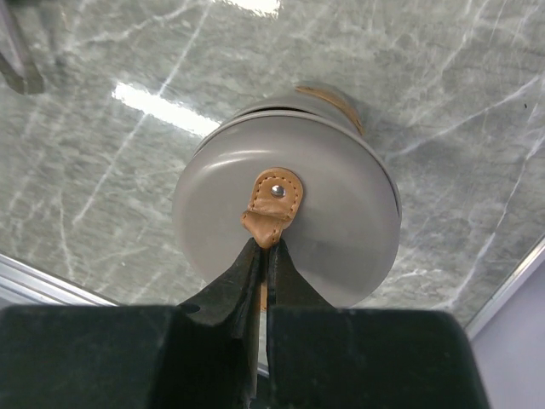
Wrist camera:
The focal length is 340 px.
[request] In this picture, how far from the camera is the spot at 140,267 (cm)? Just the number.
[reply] 45.1
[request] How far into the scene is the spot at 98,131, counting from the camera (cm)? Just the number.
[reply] 38.0
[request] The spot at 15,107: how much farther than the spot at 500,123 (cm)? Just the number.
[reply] 9.2
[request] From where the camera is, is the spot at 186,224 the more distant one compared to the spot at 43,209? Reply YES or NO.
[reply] NO
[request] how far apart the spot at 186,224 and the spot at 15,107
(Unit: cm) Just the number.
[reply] 37.6
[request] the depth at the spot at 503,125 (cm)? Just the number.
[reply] 29.7
